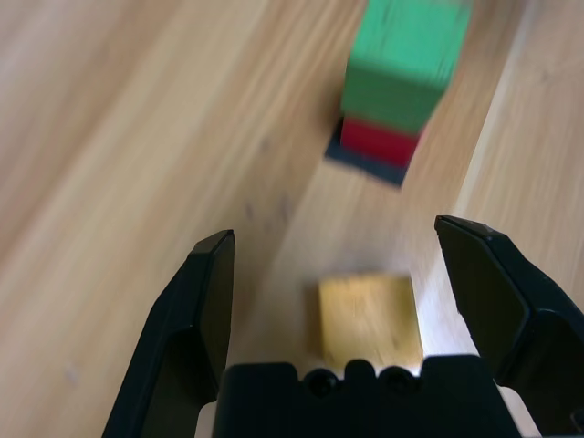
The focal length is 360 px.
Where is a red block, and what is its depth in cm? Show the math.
Pixel: (394, 148)
Edges: (341, 133), (413, 152)
Size in pixels = sqrt((413 - 341)^2 + (152 - 133)^2) = 74 px
True size: about 4.1 cm
Distance from the camera = focal length * true size / size in pixels = 360 * 4.1 / 74 = 19.9 cm
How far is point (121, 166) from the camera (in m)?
0.219
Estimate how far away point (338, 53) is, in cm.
23.8
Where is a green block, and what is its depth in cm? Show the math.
Pixel: (408, 45)
Edges: (354, 44), (453, 74)
Size in pixels = sqrt((453 - 354)^2 + (74 - 44)^2) = 103 px
True size: about 4.1 cm
Distance from the camera = focal length * true size / size in pixels = 360 * 4.1 / 103 = 14.3 cm
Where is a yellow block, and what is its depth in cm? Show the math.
Pixel: (368, 310)
Edges: (322, 325), (416, 318)
Size in pixels = sqrt((416 - 322)^2 + (325 - 318)^2) = 94 px
True size: about 4.0 cm
Distance from the camera = focal length * true size / size in pixels = 360 * 4.0 / 94 = 15.3 cm
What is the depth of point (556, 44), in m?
0.231
